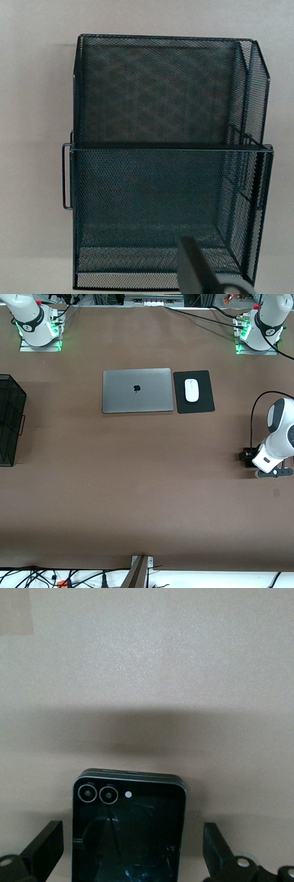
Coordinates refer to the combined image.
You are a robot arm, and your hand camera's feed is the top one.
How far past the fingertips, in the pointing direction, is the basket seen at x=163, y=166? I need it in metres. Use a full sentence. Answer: Along where the gripper points, the separation between its tips and the basket seen at x=163, y=166 is 0.389 m.
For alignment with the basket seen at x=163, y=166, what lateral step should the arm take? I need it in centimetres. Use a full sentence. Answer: The TCP must translate sideways to align with the basket seen at x=163, y=166, by 11.2 cm right.
